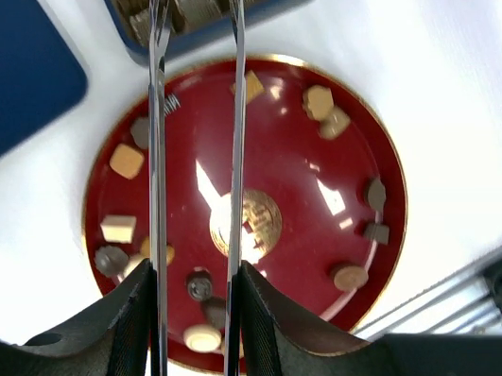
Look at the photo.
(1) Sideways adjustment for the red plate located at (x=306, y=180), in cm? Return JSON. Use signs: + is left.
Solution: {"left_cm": -10.4}
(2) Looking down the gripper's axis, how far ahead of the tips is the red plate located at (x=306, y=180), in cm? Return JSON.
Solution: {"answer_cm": 17.7}
